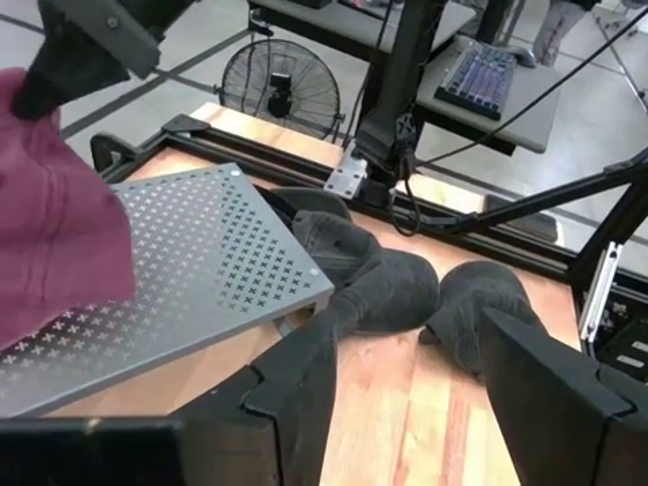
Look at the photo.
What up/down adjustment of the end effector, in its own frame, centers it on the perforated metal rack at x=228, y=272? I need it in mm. Down: 105 mm.
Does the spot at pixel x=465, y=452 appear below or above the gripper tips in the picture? Below.
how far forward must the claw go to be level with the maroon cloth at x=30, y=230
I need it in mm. Roughly 177 mm.
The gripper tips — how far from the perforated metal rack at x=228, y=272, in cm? Roughly 32.9 cm.
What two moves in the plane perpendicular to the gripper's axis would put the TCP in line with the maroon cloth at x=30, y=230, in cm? Left: 23.4 cm, then down: 3.2 cm.
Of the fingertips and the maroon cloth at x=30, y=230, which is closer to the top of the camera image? The maroon cloth at x=30, y=230.
